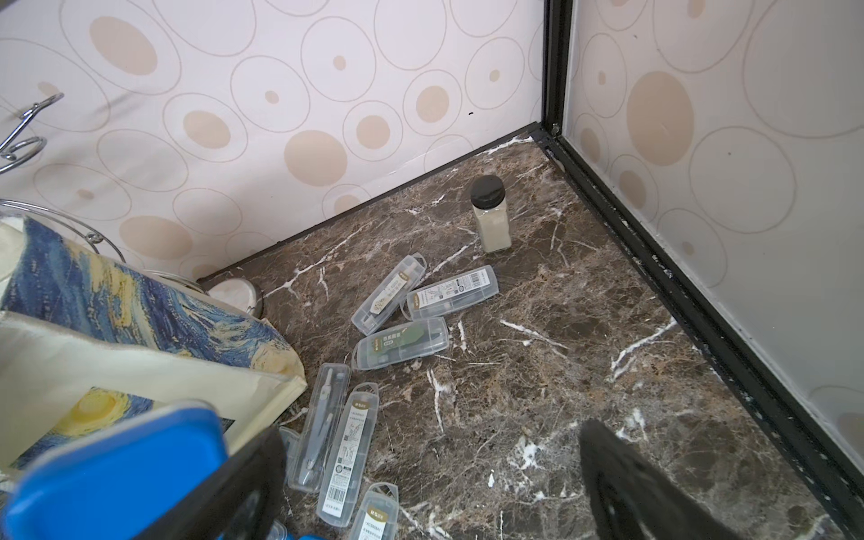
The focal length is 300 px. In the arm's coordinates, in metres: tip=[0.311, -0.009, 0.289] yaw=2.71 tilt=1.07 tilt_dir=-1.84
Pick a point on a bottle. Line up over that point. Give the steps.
Bottle: at (487, 186)
Going straight down, the gripper lands at: (507, 471)
Offset right in the image ≈ 0.021 m (measured parallel to the ground, though from here the point appears left of the landing spot)
Offset up in the image ≈ 0.273 m
Image right, in the arm's axes = (cos(yaw), sin(yaw)) = (cos(2.71), sin(2.71)) = (-0.908, 0.418)
Image up, in the arm's axes = (-sin(yaw), cos(yaw)) = (-0.418, -0.908)
Move = offset right × image right + offset up × image up = 0.021 × (-0.908, 0.418) + 0.273 × (-0.418, -0.908) = (-0.133, -0.239) m
New position = tip + move = (0.311, -0.009) + (-0.133, -0.239) = (0.178, -0.248) m
Distance to move = √((-0.133)² + (-0.239)²) = 0.274 m
Already lined up (within 0.02 m)? 0.274 ≥ 0.02, so no
